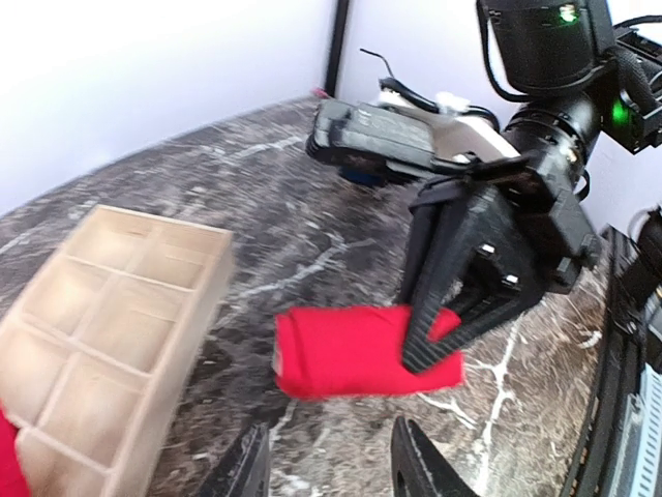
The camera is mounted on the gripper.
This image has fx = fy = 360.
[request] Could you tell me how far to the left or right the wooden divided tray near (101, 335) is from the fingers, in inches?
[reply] left by 7.4 inches
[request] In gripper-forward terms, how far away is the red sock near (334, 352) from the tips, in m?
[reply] 0.047 metres
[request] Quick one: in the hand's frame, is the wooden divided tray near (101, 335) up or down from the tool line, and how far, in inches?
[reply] down by 3.4 inches
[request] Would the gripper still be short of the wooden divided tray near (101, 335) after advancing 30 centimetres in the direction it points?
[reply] no
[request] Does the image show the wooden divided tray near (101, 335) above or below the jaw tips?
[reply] above
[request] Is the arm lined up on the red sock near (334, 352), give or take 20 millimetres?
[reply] yes
